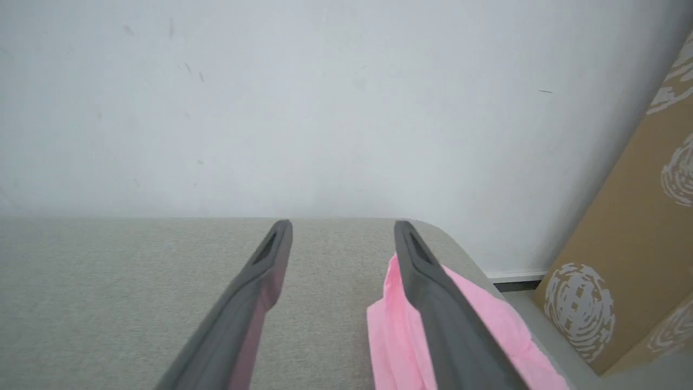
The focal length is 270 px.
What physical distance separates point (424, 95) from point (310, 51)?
0.215 m

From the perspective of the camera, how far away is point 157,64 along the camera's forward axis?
0.412 meters

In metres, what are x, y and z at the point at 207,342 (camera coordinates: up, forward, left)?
(-0.035, 0.061, 0.032)

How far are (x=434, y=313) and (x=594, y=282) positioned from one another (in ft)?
2.484

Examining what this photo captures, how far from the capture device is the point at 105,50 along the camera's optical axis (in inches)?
15.46

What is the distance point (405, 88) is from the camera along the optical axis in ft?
1.564

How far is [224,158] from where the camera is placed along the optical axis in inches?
19.75

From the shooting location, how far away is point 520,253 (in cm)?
74.0

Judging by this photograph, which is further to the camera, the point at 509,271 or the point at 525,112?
the point at 509,271

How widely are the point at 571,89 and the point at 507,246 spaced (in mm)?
406

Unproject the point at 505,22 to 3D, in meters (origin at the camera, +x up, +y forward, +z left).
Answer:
(0.288, 0.440, -0.273)

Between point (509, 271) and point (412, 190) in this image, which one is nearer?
point (412, 190)

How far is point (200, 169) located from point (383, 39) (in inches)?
15.83

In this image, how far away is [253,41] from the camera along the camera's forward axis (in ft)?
1.357

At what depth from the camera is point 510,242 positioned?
2.337 feet

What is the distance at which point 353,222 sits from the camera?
0.443 m

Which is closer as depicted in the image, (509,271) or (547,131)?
(547,131)
